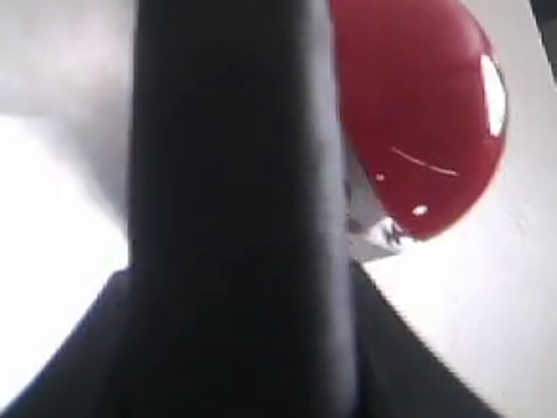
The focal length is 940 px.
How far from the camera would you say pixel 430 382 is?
0.283 feet

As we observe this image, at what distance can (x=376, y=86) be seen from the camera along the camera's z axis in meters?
0.262

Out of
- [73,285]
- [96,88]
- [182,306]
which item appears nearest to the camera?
[182,306]

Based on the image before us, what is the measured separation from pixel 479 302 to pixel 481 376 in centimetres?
4.3

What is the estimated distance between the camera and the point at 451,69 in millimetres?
271

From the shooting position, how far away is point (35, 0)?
21.5 cm

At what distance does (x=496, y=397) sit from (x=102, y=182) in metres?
0.304

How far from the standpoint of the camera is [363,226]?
279 millimetres

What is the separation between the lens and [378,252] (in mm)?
300

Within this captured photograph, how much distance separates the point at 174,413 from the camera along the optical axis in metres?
0.081

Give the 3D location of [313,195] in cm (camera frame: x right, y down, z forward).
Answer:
(0.3, -0.1, 8.5)

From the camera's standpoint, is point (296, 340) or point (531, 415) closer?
point (296, 340)

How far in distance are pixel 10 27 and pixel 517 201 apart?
1.562ft

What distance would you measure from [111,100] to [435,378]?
15.9 centimetres

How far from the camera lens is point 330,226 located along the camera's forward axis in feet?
0.282

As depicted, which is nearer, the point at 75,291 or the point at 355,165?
the point at 75,291

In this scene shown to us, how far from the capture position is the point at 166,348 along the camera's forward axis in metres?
0.081

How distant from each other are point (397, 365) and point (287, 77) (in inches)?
1.10

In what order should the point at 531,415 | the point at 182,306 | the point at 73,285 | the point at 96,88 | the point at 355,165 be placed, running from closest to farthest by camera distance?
the point at 182,306 < the point at 73,285 < the point at 96,88 < the point at 355,165 < the point at 531,415

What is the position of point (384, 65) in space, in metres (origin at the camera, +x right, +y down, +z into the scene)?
(0.030, -0.040, 0.264)

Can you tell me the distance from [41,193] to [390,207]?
0.360 ft

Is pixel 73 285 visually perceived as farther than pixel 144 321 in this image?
Yes

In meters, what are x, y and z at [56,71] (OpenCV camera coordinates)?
(-0.052, -0.032, 0.216)
